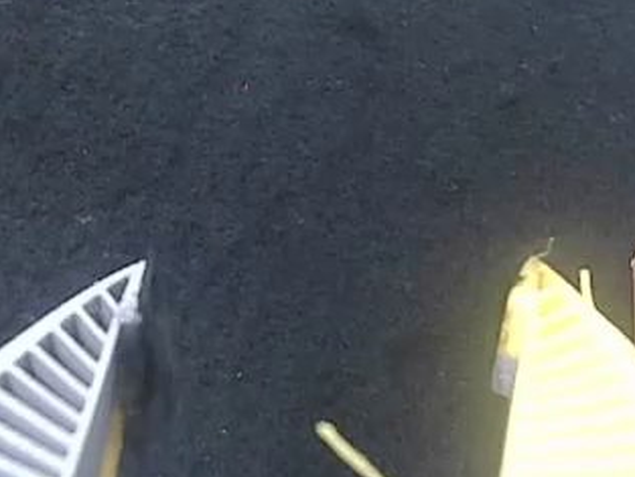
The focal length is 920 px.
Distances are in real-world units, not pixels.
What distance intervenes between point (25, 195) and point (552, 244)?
0.133 metres

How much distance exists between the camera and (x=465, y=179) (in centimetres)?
24.8

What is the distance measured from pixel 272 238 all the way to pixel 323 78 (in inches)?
2.34

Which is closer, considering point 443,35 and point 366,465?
point 366,465

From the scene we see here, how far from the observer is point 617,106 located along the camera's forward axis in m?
0.274

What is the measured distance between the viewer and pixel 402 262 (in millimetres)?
229

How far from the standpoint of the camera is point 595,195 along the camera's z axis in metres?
0.252

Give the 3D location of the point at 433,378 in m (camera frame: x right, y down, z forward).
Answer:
(0.026, 0.031, 0.212)

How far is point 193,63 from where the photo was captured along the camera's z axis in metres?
0.258

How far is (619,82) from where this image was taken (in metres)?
0.281

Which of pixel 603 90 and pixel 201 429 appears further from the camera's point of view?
pixel 603 90

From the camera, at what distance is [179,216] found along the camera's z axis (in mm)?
227

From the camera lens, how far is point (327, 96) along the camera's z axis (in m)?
0.258

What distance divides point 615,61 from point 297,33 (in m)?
0.098

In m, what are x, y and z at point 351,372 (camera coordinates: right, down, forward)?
(0.008, 0.030, 0.210)

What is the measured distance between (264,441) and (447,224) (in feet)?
0.249

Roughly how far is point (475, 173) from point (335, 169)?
0.038 m

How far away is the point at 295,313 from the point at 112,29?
0.104 meters

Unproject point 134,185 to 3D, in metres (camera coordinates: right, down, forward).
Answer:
(-0.046, -0.013, 0.230)

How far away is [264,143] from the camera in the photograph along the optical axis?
0.802ft
